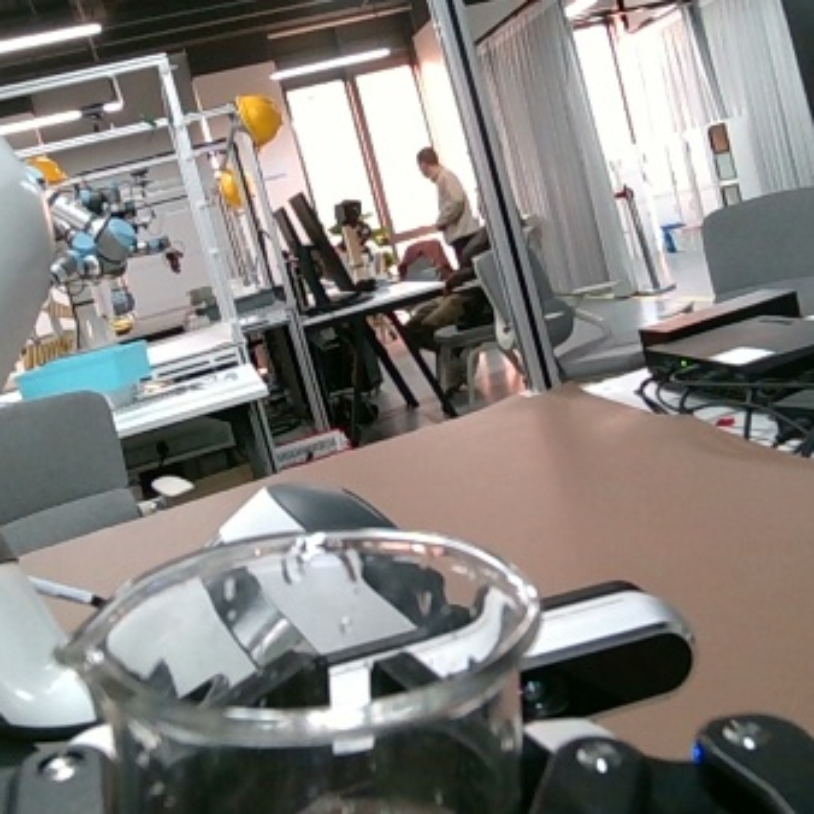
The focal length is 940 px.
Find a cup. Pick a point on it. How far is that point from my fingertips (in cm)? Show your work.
Where the fingertips would meet: pixel (355, 668), depth ≈ 16.4 cm
Cup: pixel (244, 793), depth ≈ 10.0 cm
Forward = object depth − fingertip depth = 10.0 − 16.4 = -6.4 cm
Right of the fingertips ≈ -0.8 cm
Down from the fingertips ≈ -0.9 cm
Straight-line distance = √(forward² + right² + down²) = √((-6.4)² + (-0.8)² + (-0.9)²) = 6.5 cm
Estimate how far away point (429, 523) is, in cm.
92.8
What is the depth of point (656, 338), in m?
1.329
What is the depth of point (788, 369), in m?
1.046
